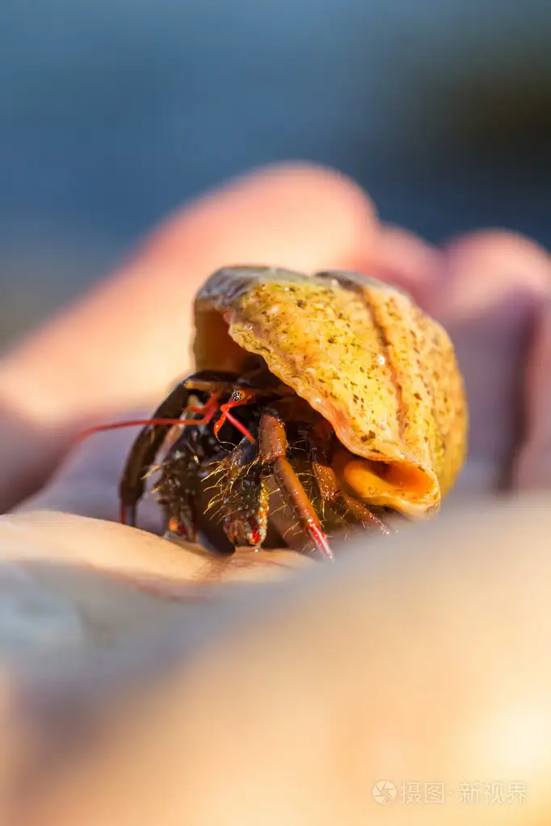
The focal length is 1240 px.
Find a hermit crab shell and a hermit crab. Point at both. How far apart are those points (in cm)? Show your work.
Hermit crab shell: at (347, 373), depth ≈ 10.5 cm
Hermit crab: at (303, 412), depth ≈ 11.2 cm
Offset across the image ≈ 0.5 cm
Depth offset = 11.2 - 10.5 = 0.7 cm
Distance = √(offset across the image² + depth offset²) = √(0.5² + 0.7²) = 0.9 cm
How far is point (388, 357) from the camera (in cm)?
10.8
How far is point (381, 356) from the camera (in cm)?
10.8
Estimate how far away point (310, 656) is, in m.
0.074
